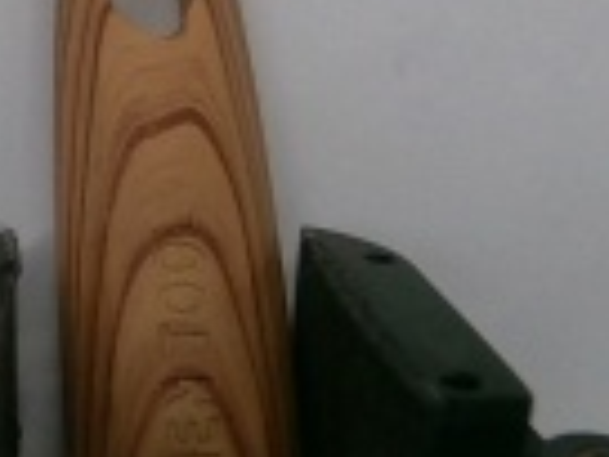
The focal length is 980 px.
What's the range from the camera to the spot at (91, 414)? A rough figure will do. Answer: 8 cm
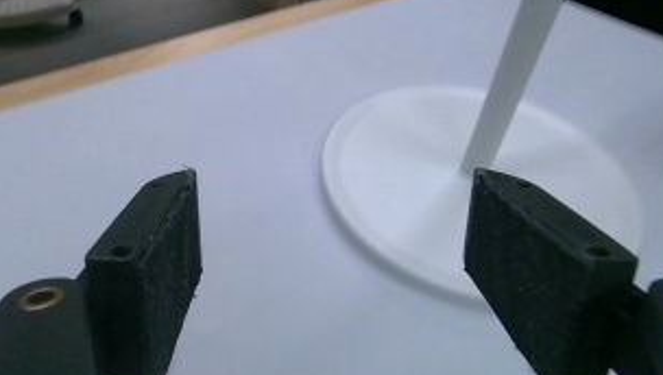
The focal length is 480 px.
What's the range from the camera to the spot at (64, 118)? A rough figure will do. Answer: 36 cm
